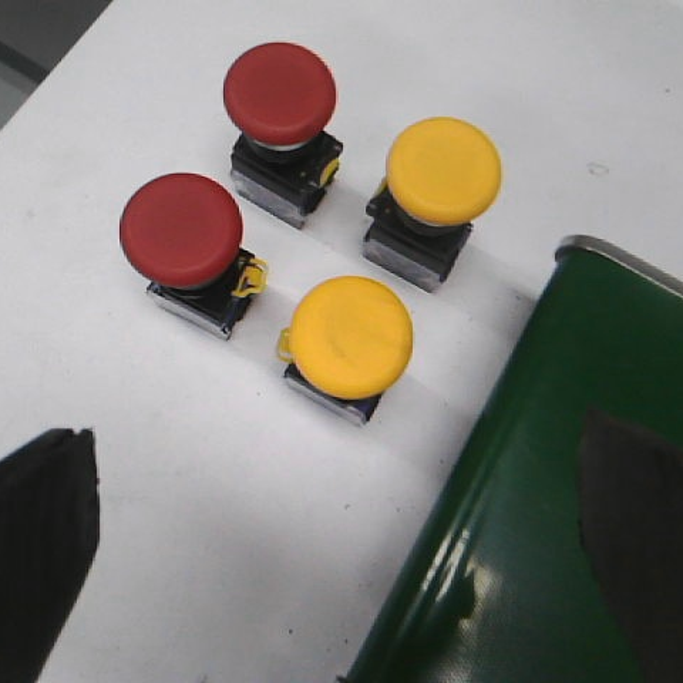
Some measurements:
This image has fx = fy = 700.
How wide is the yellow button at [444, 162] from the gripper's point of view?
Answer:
around 3.7 centimetres
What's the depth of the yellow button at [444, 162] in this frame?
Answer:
around 22.9 centimetres
